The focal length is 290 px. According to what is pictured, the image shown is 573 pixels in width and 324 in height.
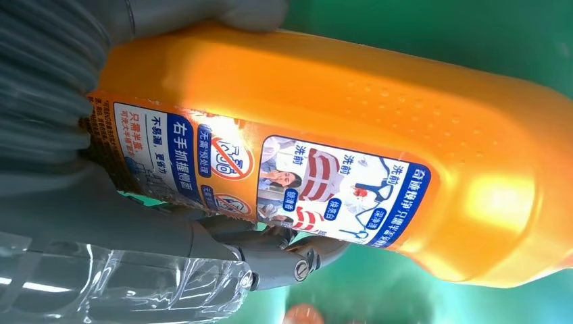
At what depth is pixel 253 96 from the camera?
0.094 meters

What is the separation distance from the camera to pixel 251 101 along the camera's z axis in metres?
0.094

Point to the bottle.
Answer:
[378,135]

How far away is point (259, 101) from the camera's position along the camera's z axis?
0.307 ft
